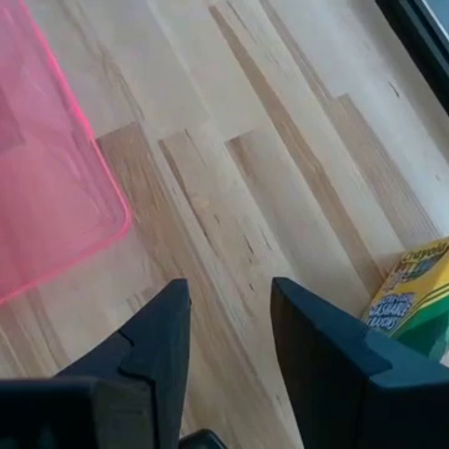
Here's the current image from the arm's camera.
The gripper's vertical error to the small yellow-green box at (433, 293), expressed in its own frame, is 6.2 cm down.
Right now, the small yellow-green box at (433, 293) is 17.7 cm from the gripper tips.
